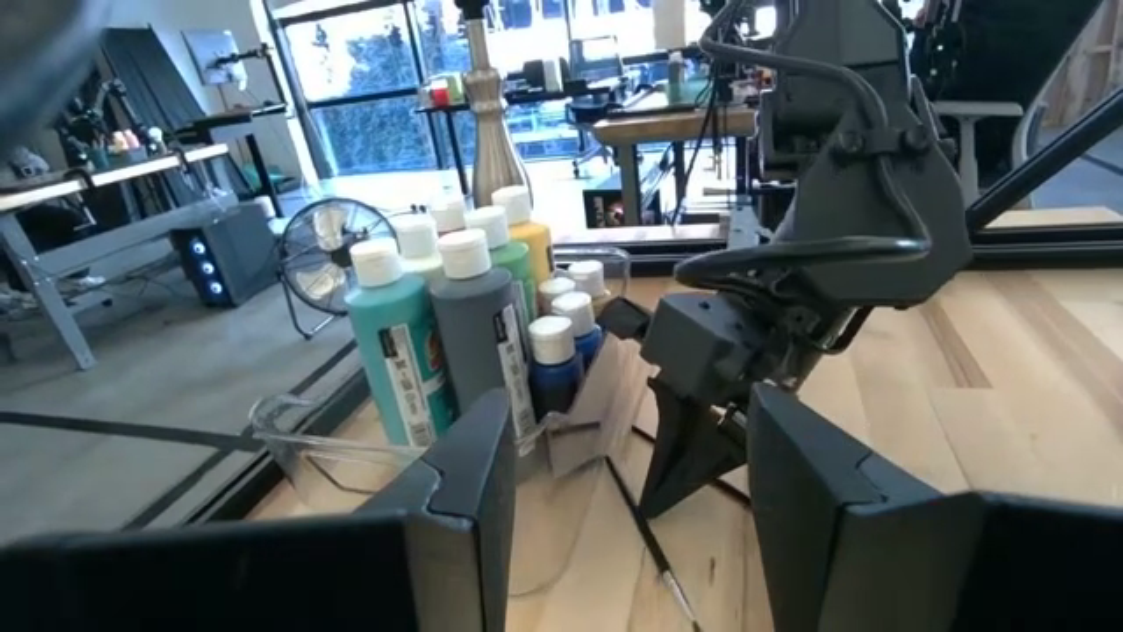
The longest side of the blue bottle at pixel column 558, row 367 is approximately 5.9 centimeters.
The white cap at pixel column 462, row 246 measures 2.4 centimeters across.
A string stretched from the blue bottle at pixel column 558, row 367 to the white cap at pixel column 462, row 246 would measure 9.1 centimeters.
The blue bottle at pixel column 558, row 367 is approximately 3.1 centimeters in width.
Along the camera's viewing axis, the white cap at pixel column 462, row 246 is 31.4 centimeters out.
